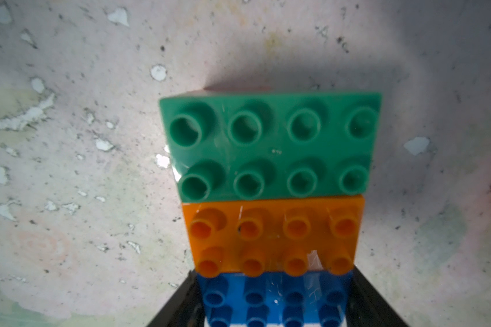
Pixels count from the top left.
Query: What's the lateral misalignment of the orange brick seen at (x=272, y=235) relative to the jaws?
Result: 0.1 centimetres right
Query: Estimate how far the blue brick seen at (x=275, y=298) sits to the left or right of the gripper tips.
Result: 0.2 centimetres right
Query: Depth to the blue brick seen at (x=275, y=298), please.
A) 17.5 centimetres
B) 8.3 centimetres
Result: B)
